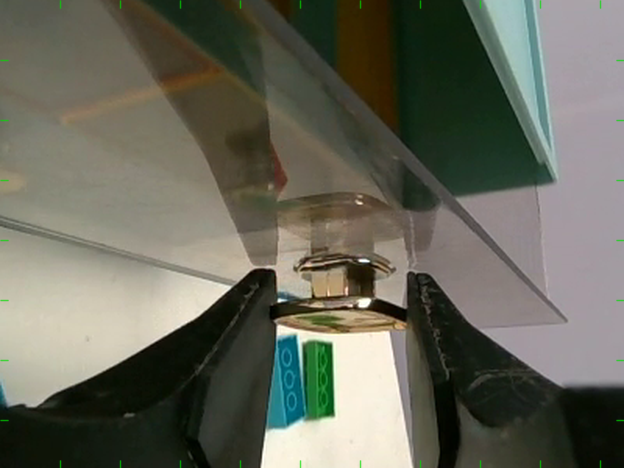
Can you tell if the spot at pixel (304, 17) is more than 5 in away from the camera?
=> Yes
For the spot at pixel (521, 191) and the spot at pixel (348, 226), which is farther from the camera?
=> The spot at pixel (521, 191)
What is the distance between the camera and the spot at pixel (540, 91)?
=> 11.3 in
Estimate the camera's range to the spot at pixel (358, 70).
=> 10.7 in
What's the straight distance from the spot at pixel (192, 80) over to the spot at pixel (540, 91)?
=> 9.6 in
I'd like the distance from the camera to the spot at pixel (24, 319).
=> 11.7 in
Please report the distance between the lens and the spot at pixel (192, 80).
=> 3.4 in
